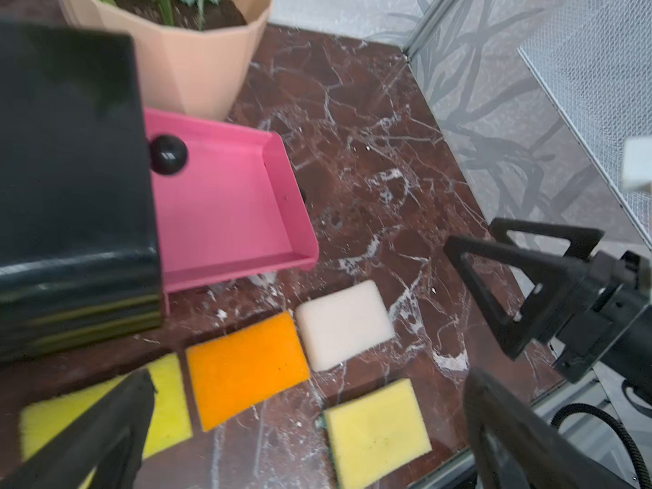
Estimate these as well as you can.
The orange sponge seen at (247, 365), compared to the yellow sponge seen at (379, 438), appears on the left side in the image.
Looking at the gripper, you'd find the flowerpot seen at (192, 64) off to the left in this shot.
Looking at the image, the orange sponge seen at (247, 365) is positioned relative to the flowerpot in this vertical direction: down.
